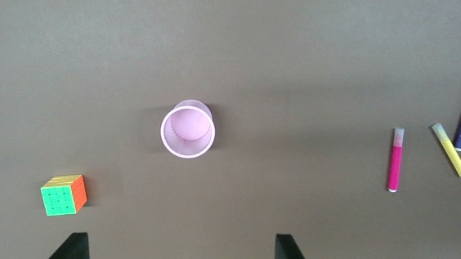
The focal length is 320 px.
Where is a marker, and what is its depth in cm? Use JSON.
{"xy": [398, 131], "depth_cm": 62.2}
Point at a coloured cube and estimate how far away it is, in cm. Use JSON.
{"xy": [64, 194], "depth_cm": 60.4}
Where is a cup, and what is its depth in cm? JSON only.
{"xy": [187, 127], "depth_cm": 62.3}
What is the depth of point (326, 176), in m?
0.651
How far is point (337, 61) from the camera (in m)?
0.594
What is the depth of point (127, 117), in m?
0.628
